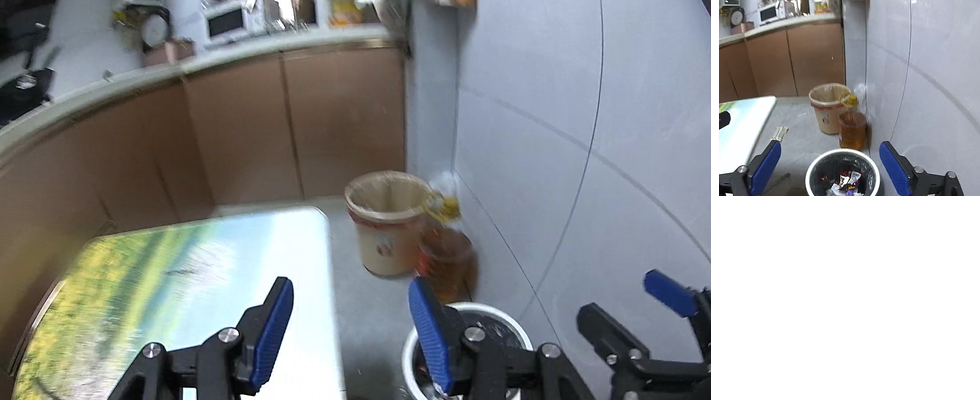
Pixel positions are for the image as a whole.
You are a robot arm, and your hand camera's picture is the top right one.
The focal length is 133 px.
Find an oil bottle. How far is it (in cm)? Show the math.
Location: (852, 131)
Edges: (839, 120), (866, 123)
Size in pixels = √((866 - 839)² + (123 - 120)²) = 27 px
Physical size ≈ 14.5 cm
Depth = focal length · physical size / size in pixels = 133 · 14.5 / 27 = 71.4 cm
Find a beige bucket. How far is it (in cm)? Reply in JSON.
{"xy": [827, 109], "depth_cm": 77.3}
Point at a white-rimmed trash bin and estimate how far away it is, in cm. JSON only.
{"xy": [812, 165], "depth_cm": 43.6}
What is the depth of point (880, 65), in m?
0.506
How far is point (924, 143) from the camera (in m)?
0.200
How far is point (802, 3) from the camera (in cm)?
117.2
